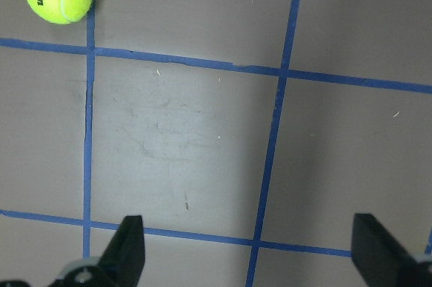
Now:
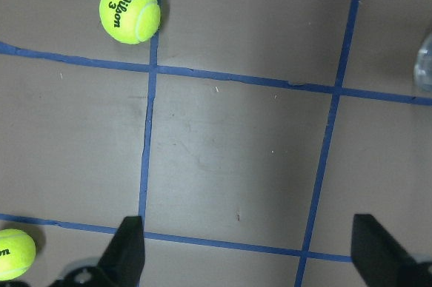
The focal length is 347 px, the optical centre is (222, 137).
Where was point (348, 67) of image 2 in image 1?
[294, 48]
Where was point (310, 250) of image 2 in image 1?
[261, 239]
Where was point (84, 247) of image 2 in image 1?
[30, 236]
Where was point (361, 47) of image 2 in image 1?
[308, 27]
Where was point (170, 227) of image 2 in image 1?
[117, 216]
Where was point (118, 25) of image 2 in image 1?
[41, 3]
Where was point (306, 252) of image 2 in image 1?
[257, 241]
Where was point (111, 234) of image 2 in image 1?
[57, 223]
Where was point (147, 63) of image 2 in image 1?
[84, 45]
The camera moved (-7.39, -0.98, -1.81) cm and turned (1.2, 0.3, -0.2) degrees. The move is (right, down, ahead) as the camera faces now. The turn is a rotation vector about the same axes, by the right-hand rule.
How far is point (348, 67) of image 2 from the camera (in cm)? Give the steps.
Same point in image 1: (294, 48)
Lens distortion: small
Without the rotation = (294, 48) rotated by (-1.2, -0.3, 0.2) degrees = (292, 56)
Shift in x = 292 − 348 = -56 px
Pixels from centre = 292 − 222 = 70 px
Depth = (focal length × move right − pixels from centre × move ahead) ÷ shift = (347 × (-7.39) − 70 × (-1.81)) ÷ (-56) = (-2564.33 − (-126.7)) ÷ (-56) = -2437.63 ÷ (-56) = 43.5 cm
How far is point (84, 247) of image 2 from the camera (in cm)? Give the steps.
Same point in image 1: (30, 236)
Lens distortion: small
Without the rotation = (30, 236) rotated by (-1.2, -0.3, 0.2) degrees = (26, 244)
Shift in x = 26 − 84 = -58 px
Pixels from centre = 26 − 222 = -196 px
Depth = (focal length × move right − pixels from centre × move ahead) ÷ shift = (347 × (-7.39) − (-196) × (-1.81)) ÷ (-58) = (-2564.33 − 354.76) ÷ (-58) = -2919.09 ÷ (-58) = 50.3 cm
